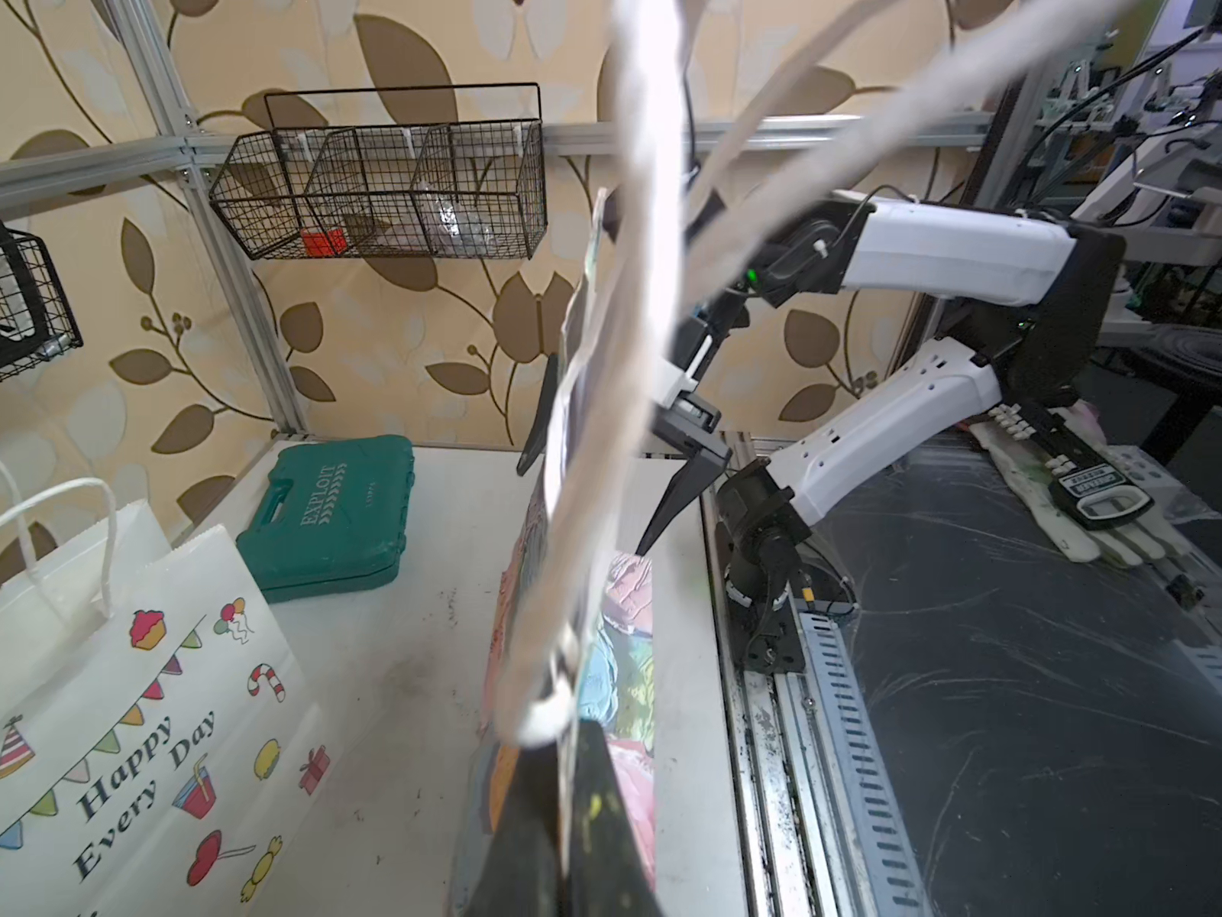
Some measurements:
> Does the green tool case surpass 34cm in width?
nope
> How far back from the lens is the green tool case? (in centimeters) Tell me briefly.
60.3cm, roughly.
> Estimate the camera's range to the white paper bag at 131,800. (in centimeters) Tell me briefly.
29.1cm.
